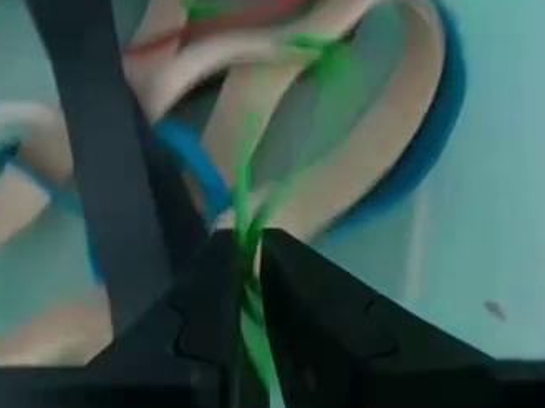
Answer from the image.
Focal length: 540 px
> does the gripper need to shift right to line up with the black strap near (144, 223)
no
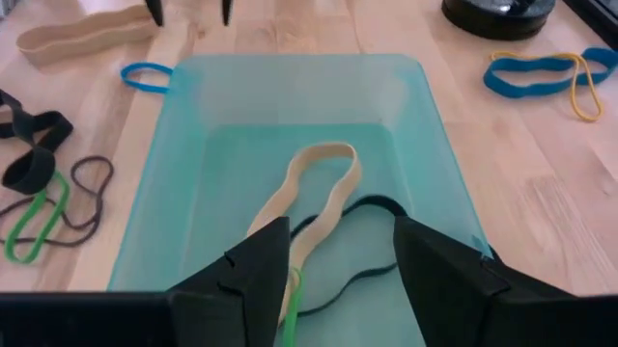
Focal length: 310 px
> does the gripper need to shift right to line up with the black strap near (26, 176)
no
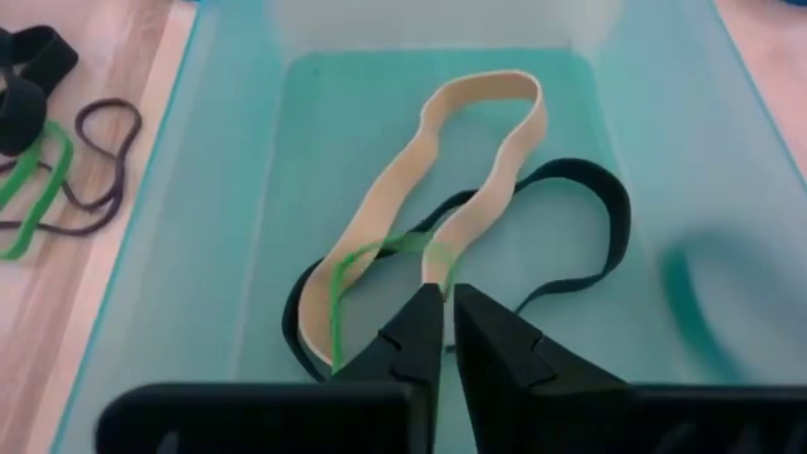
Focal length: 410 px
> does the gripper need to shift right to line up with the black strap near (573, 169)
yes
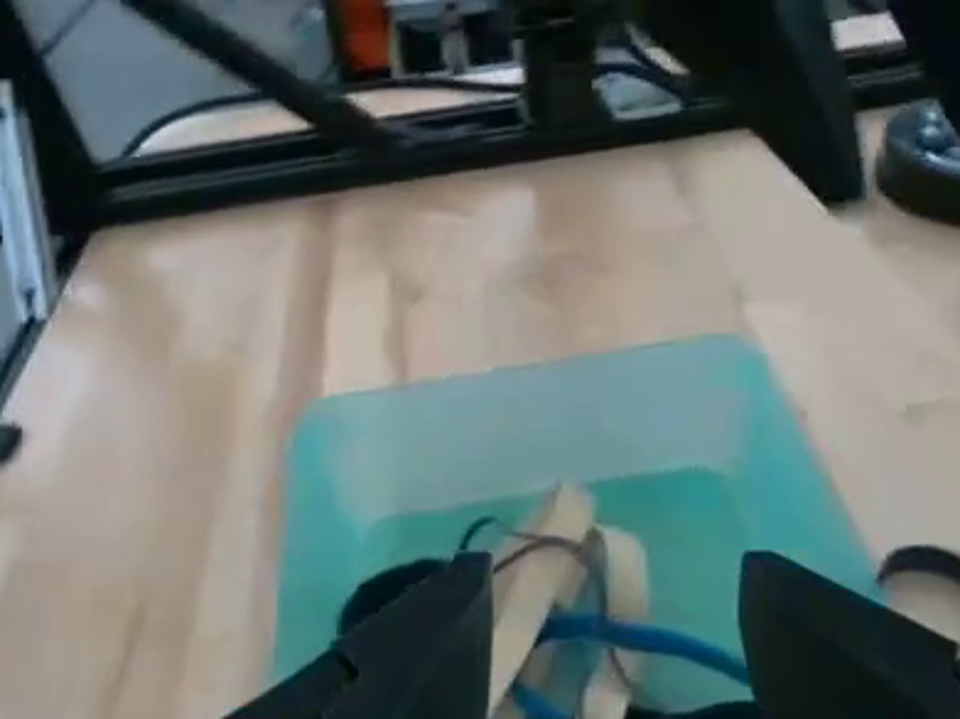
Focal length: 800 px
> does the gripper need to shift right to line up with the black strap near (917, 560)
yes
